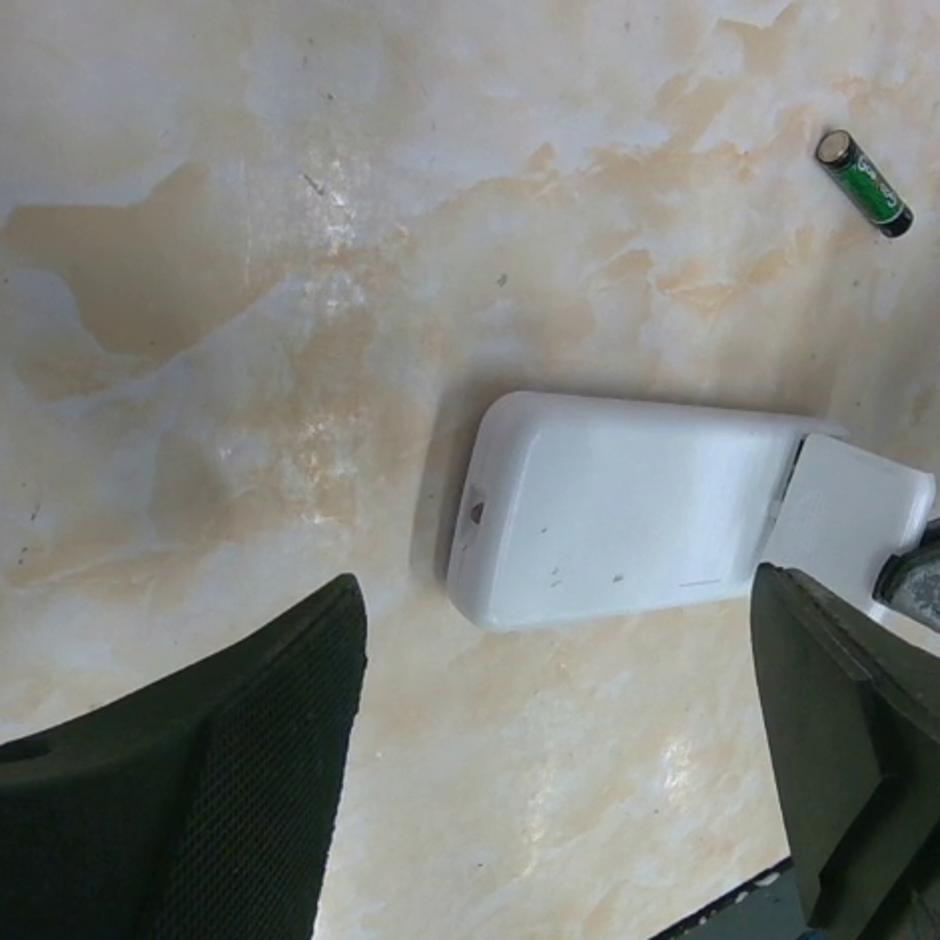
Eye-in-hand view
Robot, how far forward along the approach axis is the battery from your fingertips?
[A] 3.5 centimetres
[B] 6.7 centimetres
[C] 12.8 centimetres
C

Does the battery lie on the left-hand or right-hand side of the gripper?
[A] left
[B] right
B

